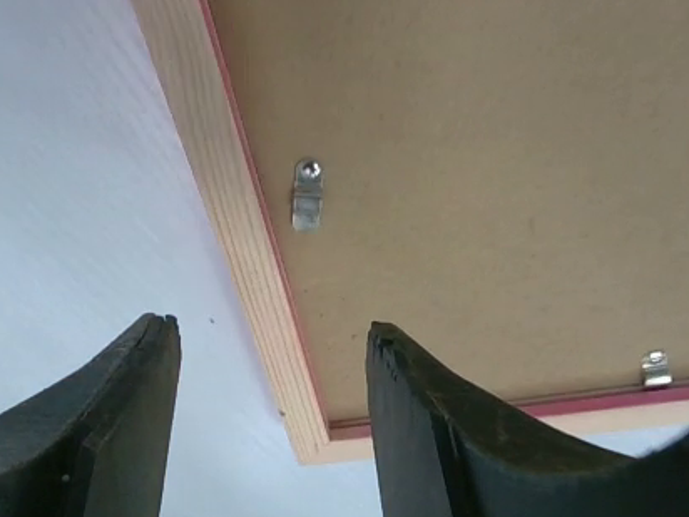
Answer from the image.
Query: Depth-wise, which is further back, the spot at pixel <412, 238> or the spot at pixel <417, 454>? Answer in a sentence.
Result: I'd go with the spot at pixel <412, 238>.
Query: How far away does the spot at pixel <418, 14> sit from the point where this was shot? Roughly is fine. Answer in a sentence.
Result: That's 154 mm.
Query: What is the distance between the camera and the spot at pixel <166, 131>? Roughly is fine. Tell me briefly.
Result: Around 177 mm.
Query: the spot at pixel <303, 312> or the spot at pixel <390, 368> nearer to camera
Answer in a sentence.
Result: The closer one is the spot at pixel <390, 368>.
Query: Report the depth value at the spot at pixel <10, 322>. Roughly is fine. Answer in a sentence.
Result: I'd estimate 221 mm.
Query: What distance is there between the spot at pixel <166, 131> and the spot at pixel <418, 14>? Roughly is fine. Tell me briefly.
Result: roughly 74 mm
Query: How far apart are the spot at pixel <303, 312> and the spot at pixel <10, 322> in real space, point to point? Roughly is fine. Tell me briefly.
Result: Around 104 mm.
